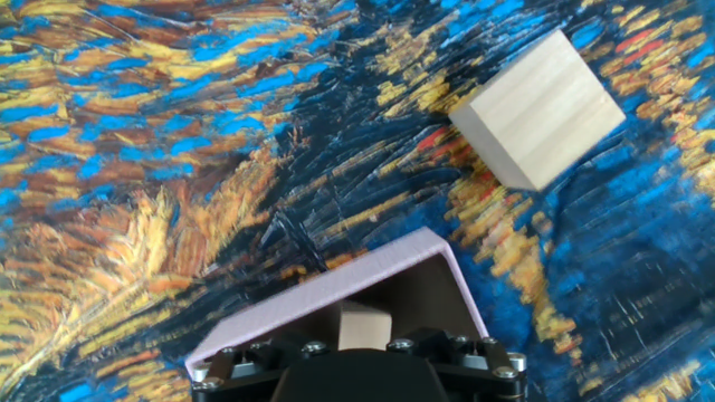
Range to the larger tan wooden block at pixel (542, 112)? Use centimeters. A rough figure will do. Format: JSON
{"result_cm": 27}
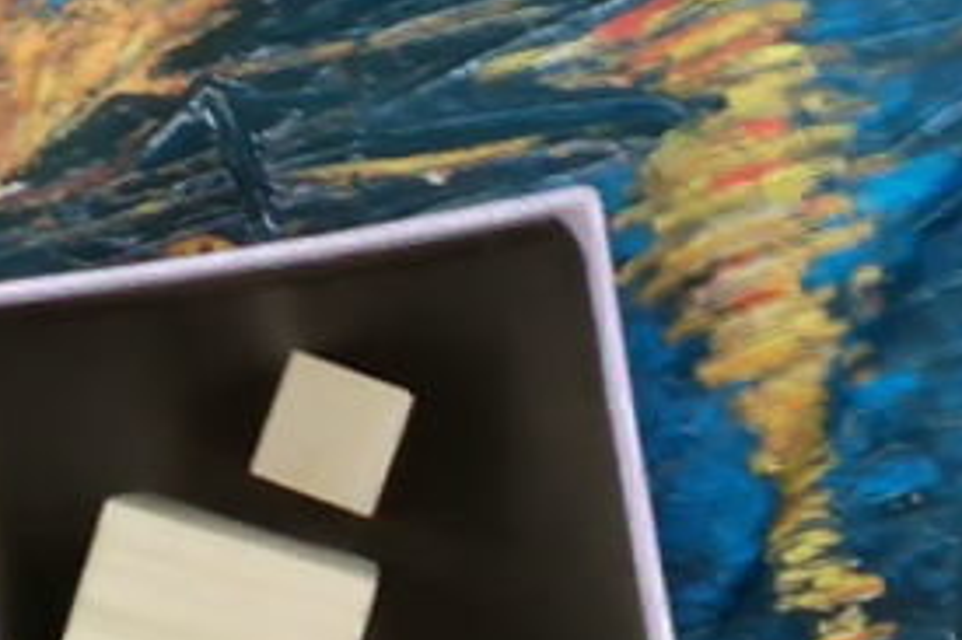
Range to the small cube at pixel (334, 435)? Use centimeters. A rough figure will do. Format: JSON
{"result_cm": 37}
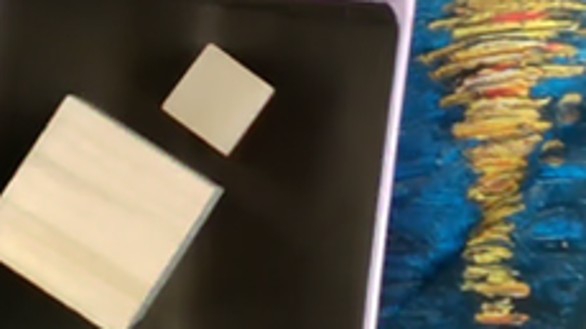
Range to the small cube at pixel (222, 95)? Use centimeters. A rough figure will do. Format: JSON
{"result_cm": 42}
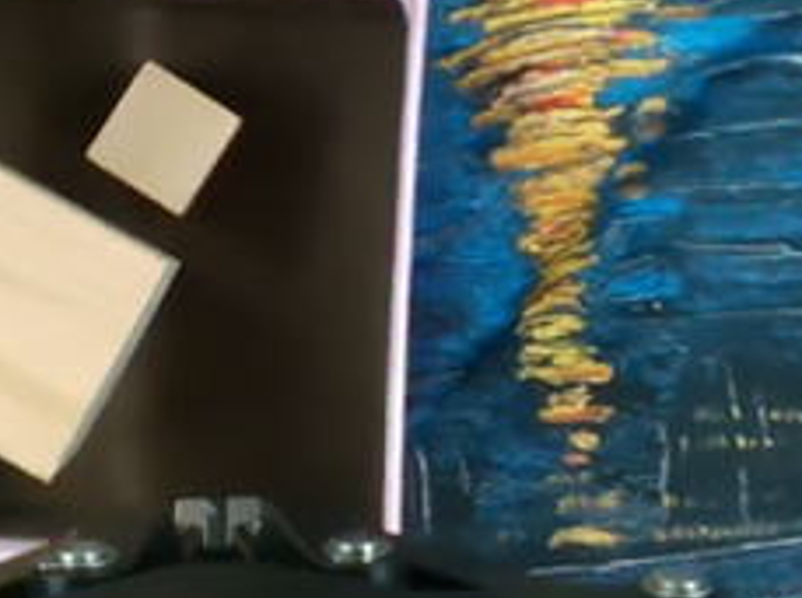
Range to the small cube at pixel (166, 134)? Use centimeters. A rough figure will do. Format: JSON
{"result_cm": 42}
